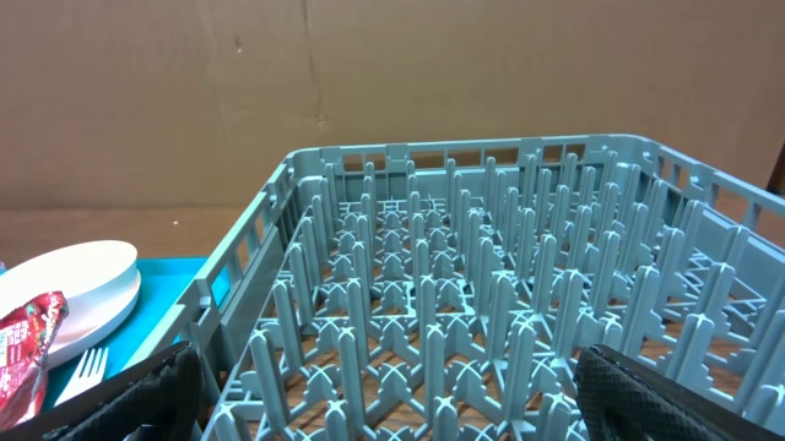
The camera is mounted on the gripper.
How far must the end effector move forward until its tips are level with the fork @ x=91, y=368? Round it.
Something like 0.17 m.
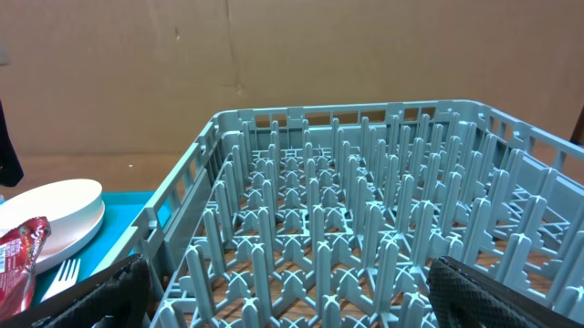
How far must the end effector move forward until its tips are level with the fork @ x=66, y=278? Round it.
Something like 0.17 m.
